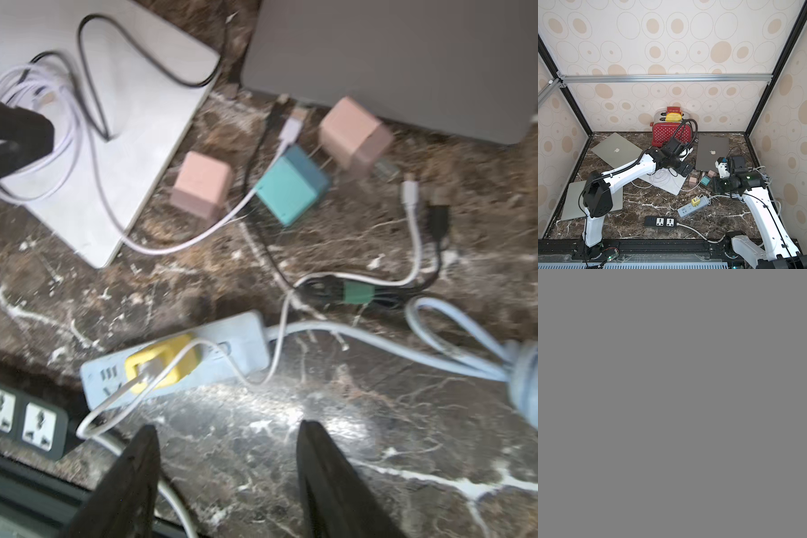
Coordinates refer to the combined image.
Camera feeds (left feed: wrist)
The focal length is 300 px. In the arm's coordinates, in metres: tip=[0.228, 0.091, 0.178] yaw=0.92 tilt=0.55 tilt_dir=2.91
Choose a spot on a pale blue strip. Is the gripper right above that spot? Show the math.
Pale blue strip: at (234, 344)
Going straight down, the gripper lands at: (276, 342)
Error right in the image: about -0.033 m
Error up in the image: about -0.003 m
Image right, in the arm's axes = (cos(yaw), sin(yaw)) = (cos(0.92), sin(0.92)) = (0.606, 0.796)
Image up, in the arm's axes = (-sin(yaw), cos(yaw)) = (-0.796, 0.606)
Move = error right * image right + error up * image up = -0.033 * (0.606, 0.796) + (-0.003) * (-0.796, 0.606) = (-0.018, -0.028) m
New position = tip + move = (0.228, 0.091) + (-0.018, -0.028) = (0.210, 0.063) m
Length of the move = sqrt((-0.018)^2 + (-0.028)^2) = 0.033 m
Lined up (within 0.02 m)? 0.033 >= 0.02, so no
